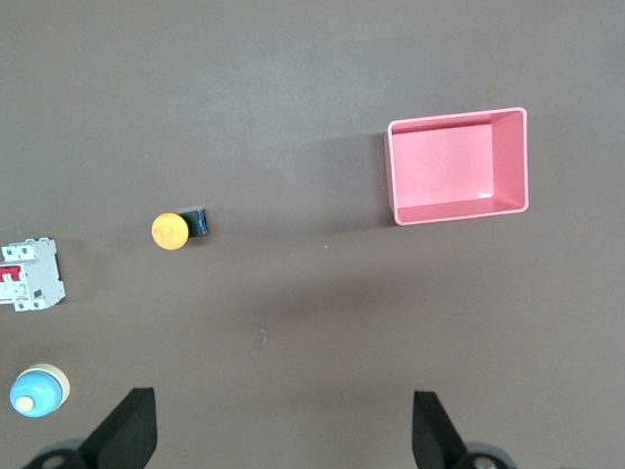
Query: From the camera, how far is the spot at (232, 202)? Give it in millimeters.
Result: ~530 millimetres.
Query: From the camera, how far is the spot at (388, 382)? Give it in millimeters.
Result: ~575 millimetres.
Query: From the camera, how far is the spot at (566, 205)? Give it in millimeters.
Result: ~536 millimetres.
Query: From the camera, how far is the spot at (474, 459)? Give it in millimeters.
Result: ~106 millimetres.
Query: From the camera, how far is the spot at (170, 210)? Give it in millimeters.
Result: ~531 millimetres.
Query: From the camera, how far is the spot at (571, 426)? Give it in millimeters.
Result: ~589 millimetres.
